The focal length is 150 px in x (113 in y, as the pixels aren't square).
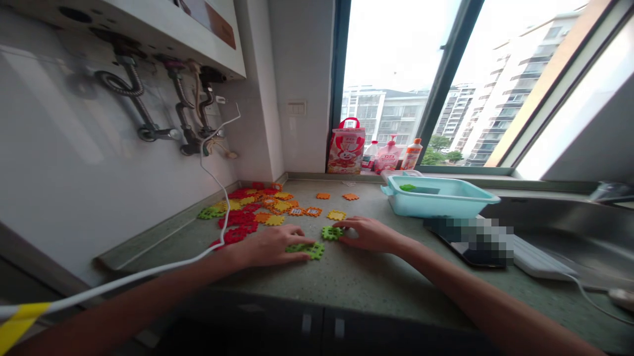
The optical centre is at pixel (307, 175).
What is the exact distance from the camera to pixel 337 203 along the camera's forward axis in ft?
1.853

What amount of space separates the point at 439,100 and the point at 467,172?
0.567 meters

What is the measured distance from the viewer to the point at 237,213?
1.663ft

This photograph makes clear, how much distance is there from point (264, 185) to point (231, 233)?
315 mm

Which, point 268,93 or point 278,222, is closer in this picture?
point 278,222

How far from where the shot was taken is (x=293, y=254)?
0.311 m

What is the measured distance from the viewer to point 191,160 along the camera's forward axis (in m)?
0.454

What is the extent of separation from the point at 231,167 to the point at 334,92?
644mm

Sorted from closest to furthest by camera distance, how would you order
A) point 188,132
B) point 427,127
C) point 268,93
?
point 188,132 → point 268,93 → point 427,127

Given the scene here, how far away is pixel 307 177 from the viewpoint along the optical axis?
0.837 metres

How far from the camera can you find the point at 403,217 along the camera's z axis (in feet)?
1.586

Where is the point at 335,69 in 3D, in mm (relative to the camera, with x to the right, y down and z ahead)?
(121, -601, 651)

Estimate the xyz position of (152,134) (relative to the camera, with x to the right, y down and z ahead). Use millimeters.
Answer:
(-352, -125, 347)

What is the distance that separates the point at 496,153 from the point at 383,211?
914mm

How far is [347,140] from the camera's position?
675 millimetres

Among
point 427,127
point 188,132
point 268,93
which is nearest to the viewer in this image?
point 188,132

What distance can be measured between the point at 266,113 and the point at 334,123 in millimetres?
360

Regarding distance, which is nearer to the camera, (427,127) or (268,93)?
(268,93)

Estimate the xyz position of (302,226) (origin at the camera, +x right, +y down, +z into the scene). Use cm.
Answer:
(-1.3, 19.1, 44.0)

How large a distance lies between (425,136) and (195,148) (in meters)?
0.949

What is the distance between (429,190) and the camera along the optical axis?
0.550m

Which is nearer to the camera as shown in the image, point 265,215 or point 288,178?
point 265,215

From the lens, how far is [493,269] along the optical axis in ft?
1.028
